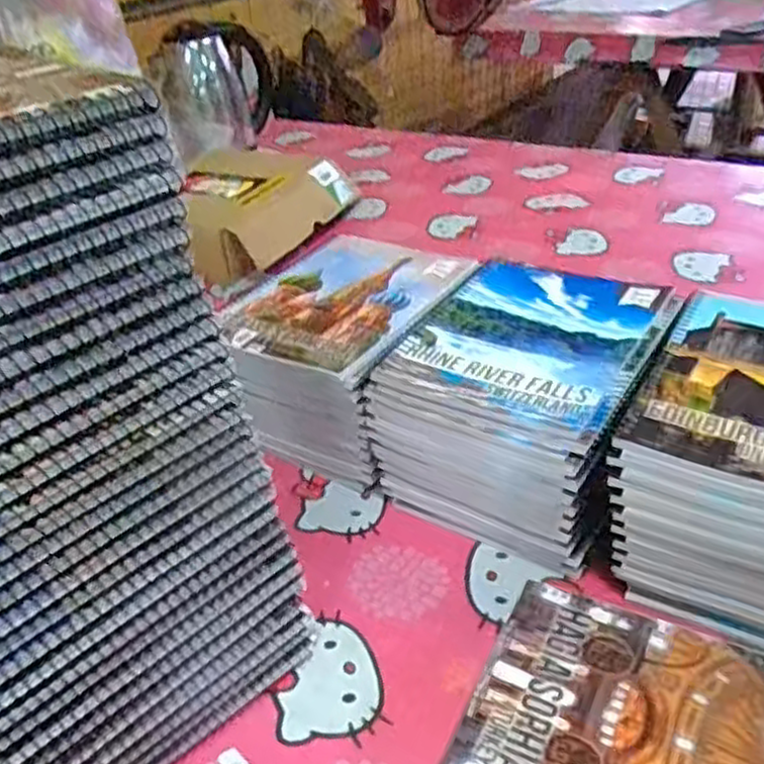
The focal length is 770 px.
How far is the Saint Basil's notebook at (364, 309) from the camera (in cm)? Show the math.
Opposite edges: (221, 322), (476, 264)
True size ≈ 21.2 cm
Size in the image = √((476 − 221)² + (322 − 264)²) = 262 px
Depth = focal length × true size / size in the image = 770 × 21.2 / 262 = 62.3 cm
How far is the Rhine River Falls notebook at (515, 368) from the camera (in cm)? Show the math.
Opposite edges: (425, 316), (603, 429)
True size ≈ 15.2 cm
Size in the image = √((603 − 425)² + (429 − 316)²) = 211 px
Depth = focal length × true size / size in the image = 770 × 15.2 / 211 = 55.5 cm
